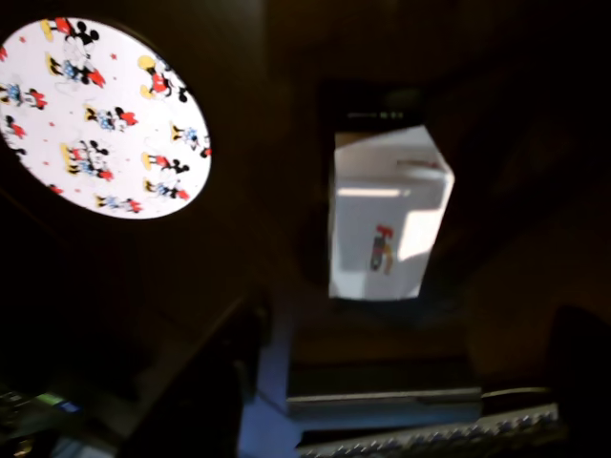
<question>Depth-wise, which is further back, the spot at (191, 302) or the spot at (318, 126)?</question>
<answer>spot at (191, 302)</answer>
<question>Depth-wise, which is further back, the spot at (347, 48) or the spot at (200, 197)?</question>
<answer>spot at (200, 197)</answer>
